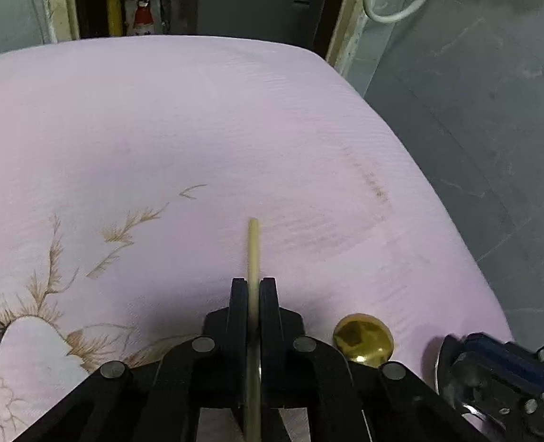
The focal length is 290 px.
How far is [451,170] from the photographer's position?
609 millimetres

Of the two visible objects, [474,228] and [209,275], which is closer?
[209,275]

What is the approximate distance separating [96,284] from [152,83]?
14.7 centimetres

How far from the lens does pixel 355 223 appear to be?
149mm

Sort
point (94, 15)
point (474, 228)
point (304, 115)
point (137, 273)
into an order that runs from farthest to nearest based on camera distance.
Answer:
point (94, 15)
point (474, 228)
point (304, 115)
point (137, 273)

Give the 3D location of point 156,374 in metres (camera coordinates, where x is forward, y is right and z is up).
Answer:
(0.064, -0.029, -0.041)

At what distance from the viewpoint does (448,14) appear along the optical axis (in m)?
0.46

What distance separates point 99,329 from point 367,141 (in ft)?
0.63

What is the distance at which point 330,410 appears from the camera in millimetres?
55

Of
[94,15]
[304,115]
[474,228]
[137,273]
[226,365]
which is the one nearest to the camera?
[226,365]

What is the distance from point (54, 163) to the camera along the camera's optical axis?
5.02 inches

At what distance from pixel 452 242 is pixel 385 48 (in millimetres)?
776

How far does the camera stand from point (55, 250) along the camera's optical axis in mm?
106

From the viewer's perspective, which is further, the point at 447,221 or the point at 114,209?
the point at 447,221

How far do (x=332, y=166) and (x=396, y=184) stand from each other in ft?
0.15

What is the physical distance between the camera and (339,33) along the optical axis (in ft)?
2.23

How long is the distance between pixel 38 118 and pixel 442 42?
0.78 metres

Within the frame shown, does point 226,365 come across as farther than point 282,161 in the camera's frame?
No

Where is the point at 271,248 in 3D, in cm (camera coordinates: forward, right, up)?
(13.3, 0.0, -1.3)

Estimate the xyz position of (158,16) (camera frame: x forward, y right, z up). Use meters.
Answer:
(1.131, -0.561, 1.044)

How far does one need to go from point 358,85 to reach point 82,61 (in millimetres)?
813

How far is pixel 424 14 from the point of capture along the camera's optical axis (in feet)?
1.72

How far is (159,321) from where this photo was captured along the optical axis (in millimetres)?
105
